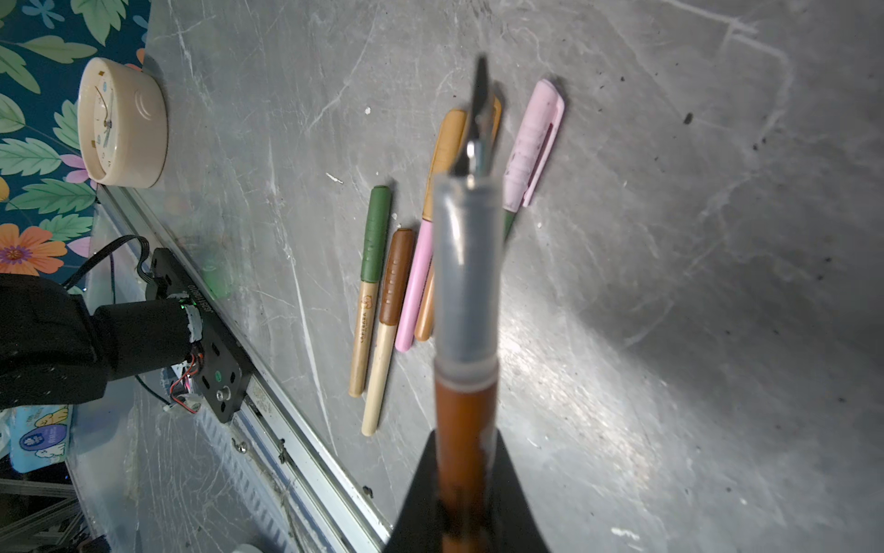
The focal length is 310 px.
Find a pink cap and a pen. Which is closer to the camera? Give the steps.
Pink cap: at (544, 110), depth: about 14.6 cm
Pen: at (382, 197), depth: about 19.3 cm
Depths: 14.6 < 19.3
Closer: pink cap
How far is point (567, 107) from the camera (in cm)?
15.1
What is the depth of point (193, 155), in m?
0.32
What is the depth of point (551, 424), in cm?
16.2
